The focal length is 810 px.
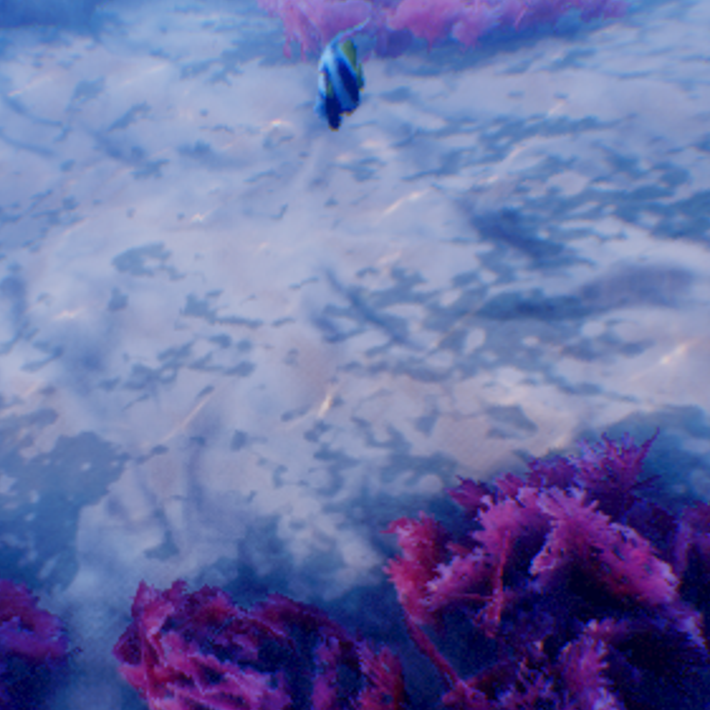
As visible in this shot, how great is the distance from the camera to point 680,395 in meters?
4.06

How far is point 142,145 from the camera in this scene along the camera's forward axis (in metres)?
6.91

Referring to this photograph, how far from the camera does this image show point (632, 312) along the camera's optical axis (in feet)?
14.8

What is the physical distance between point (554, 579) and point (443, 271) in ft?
7.62

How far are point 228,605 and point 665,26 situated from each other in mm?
5748

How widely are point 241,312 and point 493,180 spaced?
1.83m

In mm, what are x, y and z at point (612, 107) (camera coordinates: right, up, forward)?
(1615, 1549, 6042)

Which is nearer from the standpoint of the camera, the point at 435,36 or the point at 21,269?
the point at 21,269

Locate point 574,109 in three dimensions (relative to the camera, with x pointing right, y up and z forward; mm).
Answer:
(1395, 1566, 6111)

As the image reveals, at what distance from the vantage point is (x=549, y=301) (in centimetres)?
468

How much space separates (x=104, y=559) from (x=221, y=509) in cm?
64

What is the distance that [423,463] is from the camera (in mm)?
3975

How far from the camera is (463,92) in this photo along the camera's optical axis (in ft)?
21.6

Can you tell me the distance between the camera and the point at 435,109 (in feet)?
21.2

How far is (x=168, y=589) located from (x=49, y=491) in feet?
3.79

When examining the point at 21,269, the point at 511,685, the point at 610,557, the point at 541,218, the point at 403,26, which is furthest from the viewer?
the point at 403,26

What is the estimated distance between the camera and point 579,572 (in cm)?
317

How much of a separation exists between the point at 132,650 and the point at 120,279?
2999mm

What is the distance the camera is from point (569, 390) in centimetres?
419

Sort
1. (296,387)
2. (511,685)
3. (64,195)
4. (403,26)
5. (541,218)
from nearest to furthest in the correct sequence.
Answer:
(511,685), (296,387), (541,218), (64,195), (403,26)

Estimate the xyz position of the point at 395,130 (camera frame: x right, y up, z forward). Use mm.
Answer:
(225, 1562, 6341)

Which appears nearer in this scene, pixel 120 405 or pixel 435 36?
pixel 120 405

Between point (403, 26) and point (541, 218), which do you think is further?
point (403, 26)
